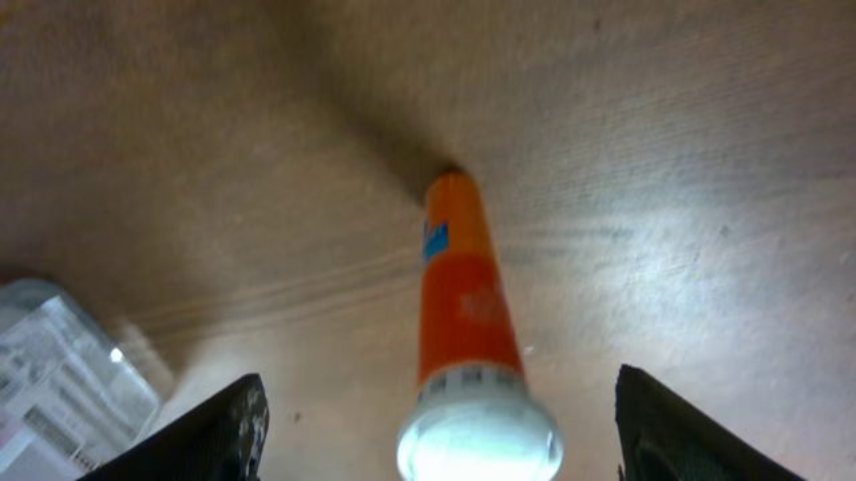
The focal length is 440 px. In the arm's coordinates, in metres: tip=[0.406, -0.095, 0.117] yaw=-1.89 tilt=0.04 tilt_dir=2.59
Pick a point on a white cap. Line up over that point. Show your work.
White cap: at (479, 434)
Where the gripper would land: (423, 398)
Error right in the picture ≈ 0.011 m
Error up in the picture ≈ -0.001 m
Picture right, in the arm's axes = (cos(yaw), sin(yaw)) = (cos(-1.89), sin(-1.89)) = (-0.314, -0.949)
Picture up, in the arm's axes = (-sin(yaw), cos(yaw)) = (0.949, -0.314)
Move = error right × picture right + error up × picture up = 0.011 × (-0.314, -0.949) + (-0.001) × (0.949, -0.314) = (-0.004, -0.010) m
Goal = tip + move = (0.406, -0.095) + (-0.004, -0.010) = (0.402, -0.105) m
Length of the move = √((-0.004)² + (-0.010)²) = 0.011 m
Lined up before moving (within 0.02 m)? 0.011 < 0.02, so yes
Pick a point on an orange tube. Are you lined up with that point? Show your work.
Orange tube: at (464, 328)
Where the gripper would land: (423, 398)
Error right in the picture ≈ 0.010 m
Error up in the picture ≈ 0.005 m
Picture right, in the arm's axes = (cos(yaw), sin(yaw)) = (cos(-1.89), sin(-1.89)) = (-0.314, -0.949)
Picture up, in the arm's axes = (-sin(yaw), cos(yaw)) = (0.949, -0.314)
Move = error right × picture right + error up × picture up = 0.010 × (-0.314, -0.949) + 0.005 × (0.949, -0.314) = (0.002, -0.011) m
Goal = tip + move = (0.406, -0.095) + (0.002, -0.011) = (0.408, -0.106) m
Length of the move = √(0.002² + (-0.011)²) = 0.011 m
Lined up (within 0.02 m)? 0.011 < 0.02, so yes
